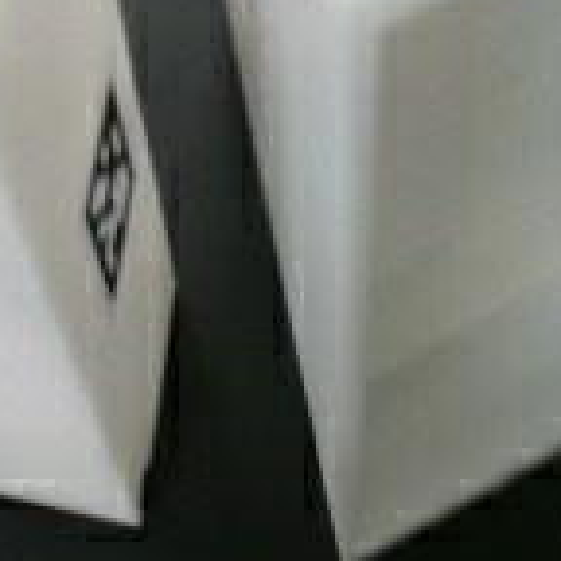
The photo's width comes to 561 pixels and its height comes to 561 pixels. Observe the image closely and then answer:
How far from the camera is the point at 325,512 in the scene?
0.538ft

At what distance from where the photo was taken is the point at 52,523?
16.9 centimetres

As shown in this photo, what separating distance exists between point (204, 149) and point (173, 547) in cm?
7.5

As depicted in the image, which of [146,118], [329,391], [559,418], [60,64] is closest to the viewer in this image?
[60,64]

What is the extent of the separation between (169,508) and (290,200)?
6.1cm

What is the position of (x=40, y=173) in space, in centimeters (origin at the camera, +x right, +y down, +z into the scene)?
(-4.0, -1.0, 10.4)

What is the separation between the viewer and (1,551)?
16.7 centimetres

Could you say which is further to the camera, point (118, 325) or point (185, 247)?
point (185, 247)

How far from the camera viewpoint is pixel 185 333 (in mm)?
183

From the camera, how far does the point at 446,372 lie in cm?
17.0

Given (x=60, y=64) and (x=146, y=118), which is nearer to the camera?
(x=60, y=64)

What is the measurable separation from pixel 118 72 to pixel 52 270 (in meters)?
0.035

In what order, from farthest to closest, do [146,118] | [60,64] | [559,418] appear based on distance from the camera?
[146,118] → [559,418] → [60,64]

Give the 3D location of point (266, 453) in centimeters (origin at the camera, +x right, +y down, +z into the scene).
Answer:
(-0.4, 2.7, 17.0)

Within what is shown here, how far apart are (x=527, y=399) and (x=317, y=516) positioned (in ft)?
0.194

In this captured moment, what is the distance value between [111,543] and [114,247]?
0.174ft

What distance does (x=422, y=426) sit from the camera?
0.166 m

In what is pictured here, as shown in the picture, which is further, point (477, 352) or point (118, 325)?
point (477, 352)

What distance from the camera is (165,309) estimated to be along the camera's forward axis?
0.179m

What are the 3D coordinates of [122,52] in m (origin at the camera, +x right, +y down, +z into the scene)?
(-0.035, -0.028, 0.136)

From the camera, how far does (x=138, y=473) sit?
164mm

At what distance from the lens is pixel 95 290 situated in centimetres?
12.9

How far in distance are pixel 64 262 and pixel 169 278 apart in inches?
2.67
